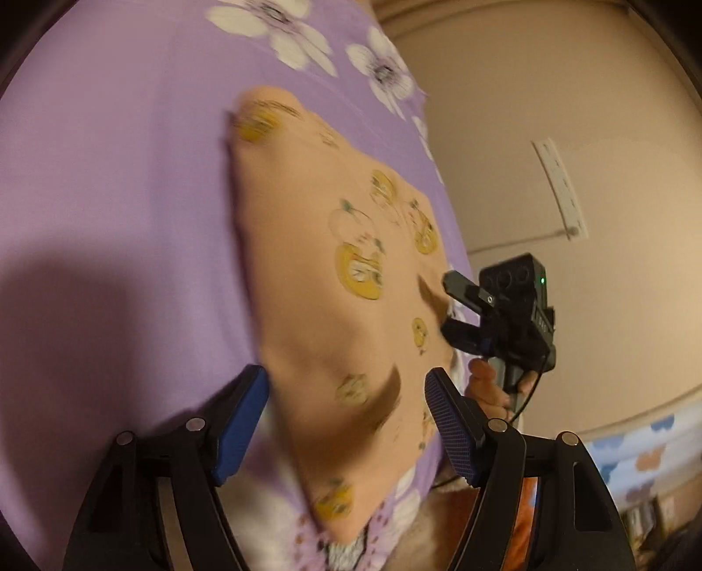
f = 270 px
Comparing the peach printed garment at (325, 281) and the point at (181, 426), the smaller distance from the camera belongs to the point at (181, 426).
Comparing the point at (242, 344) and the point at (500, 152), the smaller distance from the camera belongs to the point at (242, 344).
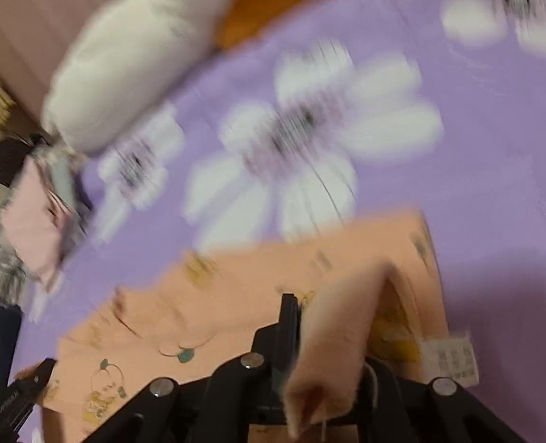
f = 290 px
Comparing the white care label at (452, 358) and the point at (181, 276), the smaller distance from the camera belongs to the white care label at (452, 358).
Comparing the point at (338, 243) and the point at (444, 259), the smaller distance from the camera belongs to the point at (444, 259).
